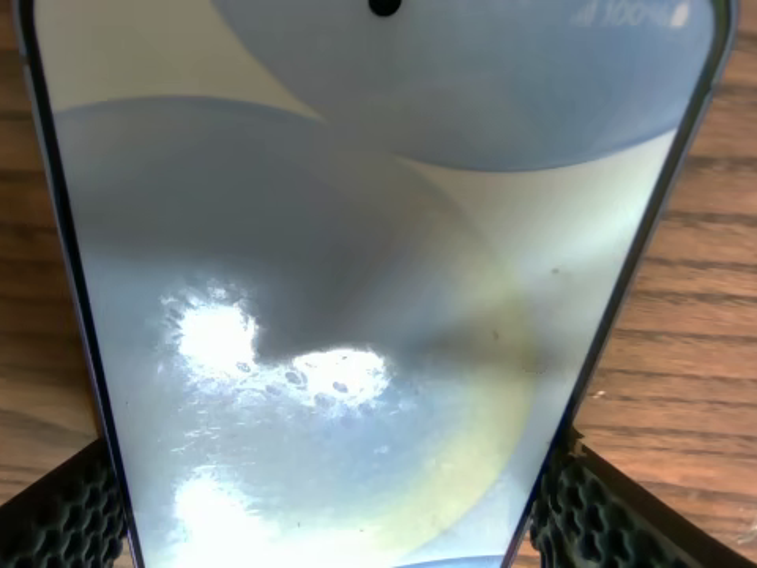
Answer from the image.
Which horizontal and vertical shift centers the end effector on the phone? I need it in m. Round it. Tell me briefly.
The move is 0.01 m to the right and 0.06 m up.
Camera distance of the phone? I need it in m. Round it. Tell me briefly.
Roughly 0.07 m from the viewpoint.
